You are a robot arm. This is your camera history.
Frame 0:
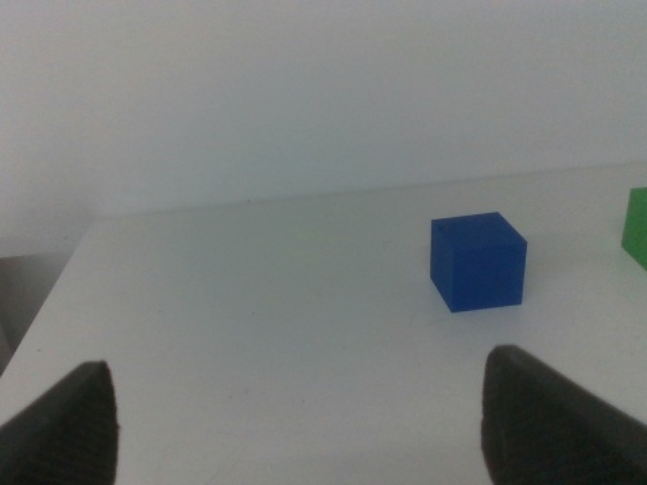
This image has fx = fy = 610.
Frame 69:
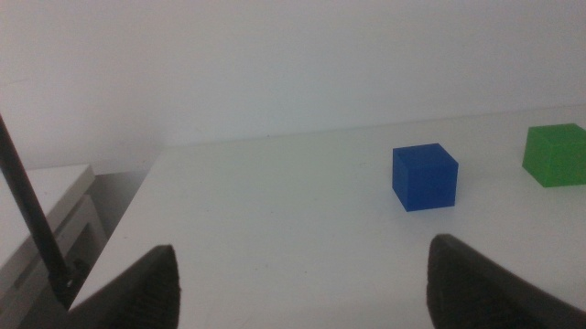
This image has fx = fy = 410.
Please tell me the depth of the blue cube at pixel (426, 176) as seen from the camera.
approximately 42.1 centimeters
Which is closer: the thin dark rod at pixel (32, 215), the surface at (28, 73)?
the thin dark rod at pixel (32, 215)
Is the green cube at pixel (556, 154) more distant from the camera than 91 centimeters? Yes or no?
no
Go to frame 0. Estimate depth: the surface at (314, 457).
approximately 33.4 centimeters
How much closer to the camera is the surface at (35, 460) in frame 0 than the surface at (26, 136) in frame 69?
56.3 centimeters
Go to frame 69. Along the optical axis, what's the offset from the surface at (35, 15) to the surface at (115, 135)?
approximately 8.7 centimeters
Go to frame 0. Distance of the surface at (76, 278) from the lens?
approximately 54.2 centimeters
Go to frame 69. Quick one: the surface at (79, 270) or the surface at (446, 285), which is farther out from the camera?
the surface at (79, 270)
